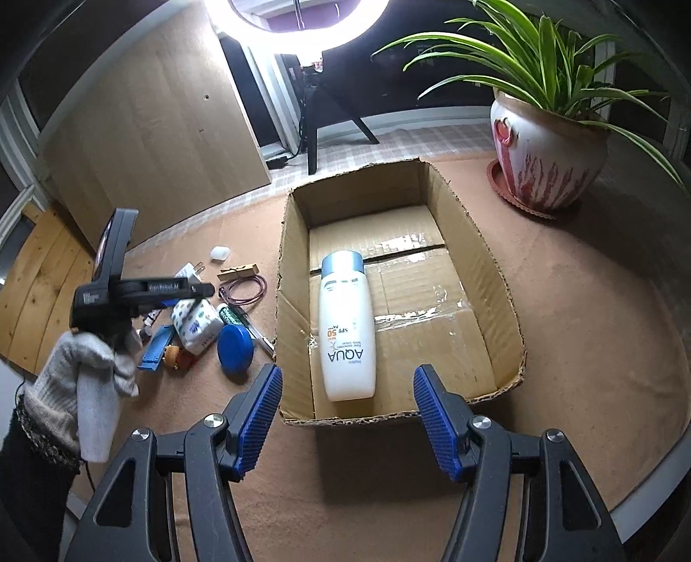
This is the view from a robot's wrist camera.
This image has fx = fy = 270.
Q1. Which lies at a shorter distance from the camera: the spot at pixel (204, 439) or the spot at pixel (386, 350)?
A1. The spot at pixel (204, 439).

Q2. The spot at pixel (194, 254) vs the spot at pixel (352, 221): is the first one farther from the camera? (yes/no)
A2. Yes.

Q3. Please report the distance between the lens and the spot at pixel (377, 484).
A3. About 6.8 in.

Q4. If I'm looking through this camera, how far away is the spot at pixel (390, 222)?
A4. About 12.0 in.

